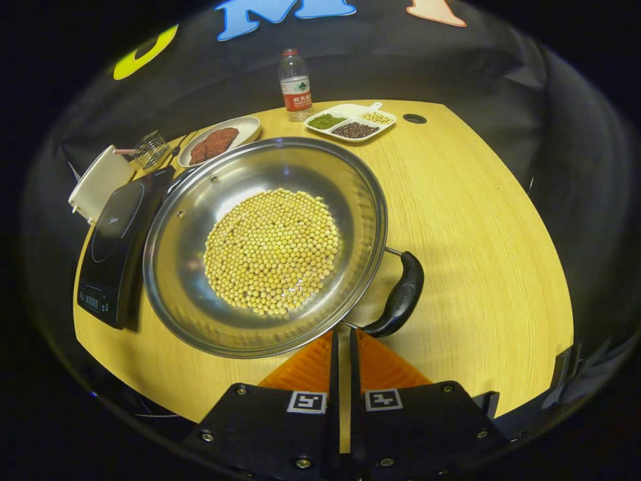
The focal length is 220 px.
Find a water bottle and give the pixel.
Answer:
(295, 84)

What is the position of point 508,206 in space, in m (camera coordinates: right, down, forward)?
(0.289, -0.063, 0.232)

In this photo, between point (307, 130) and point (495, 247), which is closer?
point (495, 247)

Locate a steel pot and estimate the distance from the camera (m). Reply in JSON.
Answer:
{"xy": [231, 174], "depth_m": 0.255}

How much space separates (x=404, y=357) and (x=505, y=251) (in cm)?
19.9

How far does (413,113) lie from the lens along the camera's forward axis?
39.6 cm

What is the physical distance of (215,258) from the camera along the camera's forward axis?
0.228m

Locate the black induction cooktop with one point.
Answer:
(118, 247)

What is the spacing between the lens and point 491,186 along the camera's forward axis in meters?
0.257

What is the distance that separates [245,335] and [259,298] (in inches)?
1.84

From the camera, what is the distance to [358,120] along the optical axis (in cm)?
37.1

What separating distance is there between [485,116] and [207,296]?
2.742ft

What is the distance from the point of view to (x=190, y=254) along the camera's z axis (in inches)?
8.98

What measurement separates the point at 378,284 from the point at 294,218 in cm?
12.3

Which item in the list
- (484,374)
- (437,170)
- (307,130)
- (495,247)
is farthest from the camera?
(307,130)

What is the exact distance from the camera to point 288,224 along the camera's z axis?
23.7 cm

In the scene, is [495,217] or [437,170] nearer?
[495,217]

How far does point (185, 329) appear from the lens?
14.4 cm

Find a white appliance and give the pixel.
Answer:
(100, 182)

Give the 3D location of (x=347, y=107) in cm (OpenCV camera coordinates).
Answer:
(5.5, -35.9, 41.1)

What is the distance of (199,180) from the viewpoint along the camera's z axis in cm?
24.4
